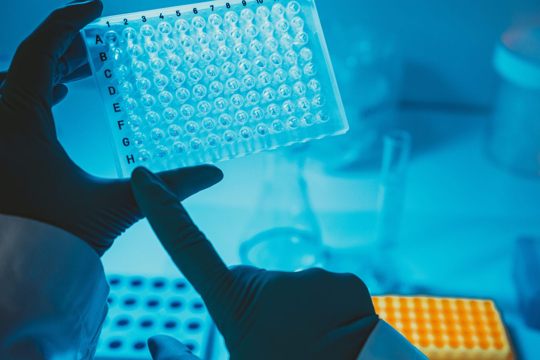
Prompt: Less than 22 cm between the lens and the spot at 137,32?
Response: No

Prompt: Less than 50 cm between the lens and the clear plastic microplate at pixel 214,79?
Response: Yes

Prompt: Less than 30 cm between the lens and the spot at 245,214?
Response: No

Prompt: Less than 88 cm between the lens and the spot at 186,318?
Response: Yes

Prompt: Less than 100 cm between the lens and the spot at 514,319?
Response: Yes

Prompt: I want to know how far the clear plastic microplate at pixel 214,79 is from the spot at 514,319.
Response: 9.4 in

